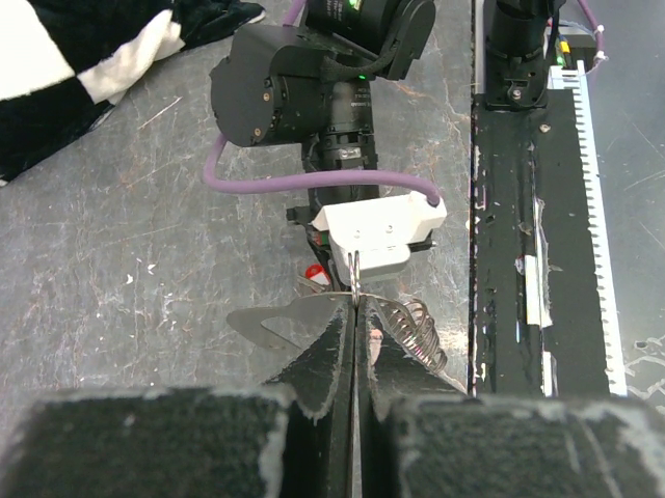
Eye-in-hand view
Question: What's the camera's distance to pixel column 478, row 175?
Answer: about 47 centimetres

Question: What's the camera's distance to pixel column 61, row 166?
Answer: about 57 centimetres

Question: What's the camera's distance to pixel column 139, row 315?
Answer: about 46 centimetres

